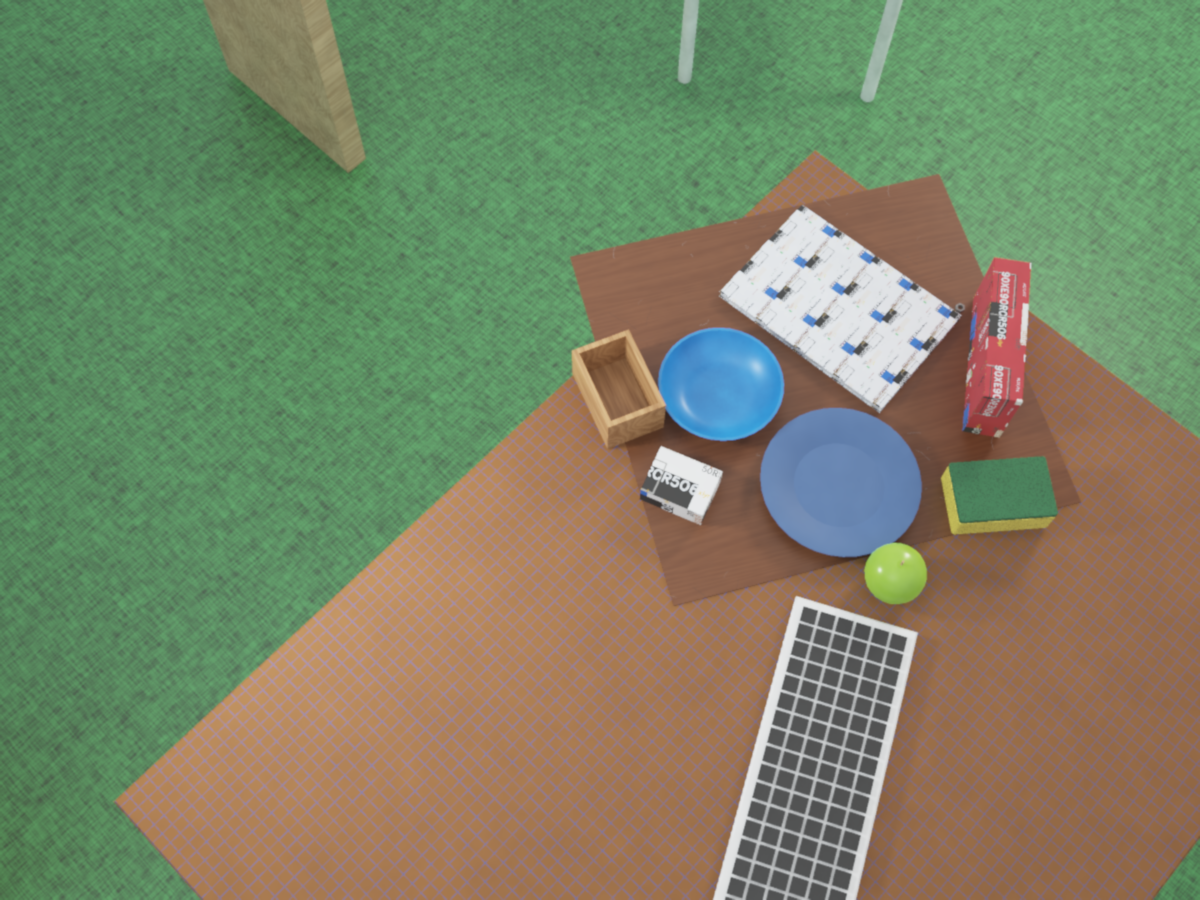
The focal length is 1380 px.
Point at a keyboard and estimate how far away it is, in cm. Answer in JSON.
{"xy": [818, 759], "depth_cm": 138.2}
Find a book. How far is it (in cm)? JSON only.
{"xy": [840, 307], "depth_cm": 159.1}
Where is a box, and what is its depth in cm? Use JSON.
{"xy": [997, 348], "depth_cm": 147.9}
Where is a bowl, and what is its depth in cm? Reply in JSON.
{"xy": [721, 384], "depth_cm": 155.8}
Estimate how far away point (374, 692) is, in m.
1.421
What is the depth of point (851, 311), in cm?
158.9
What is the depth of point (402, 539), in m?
1.488
